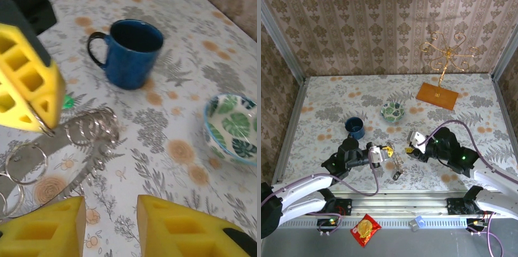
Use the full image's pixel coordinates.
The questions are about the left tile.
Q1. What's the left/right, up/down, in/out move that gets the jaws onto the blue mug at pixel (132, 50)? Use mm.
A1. Right 34 mm, then up 33 mm, then forward 258 mm.

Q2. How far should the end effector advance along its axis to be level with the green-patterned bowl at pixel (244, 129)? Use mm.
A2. 242 mm.

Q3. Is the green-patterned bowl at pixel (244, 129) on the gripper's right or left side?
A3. Right.

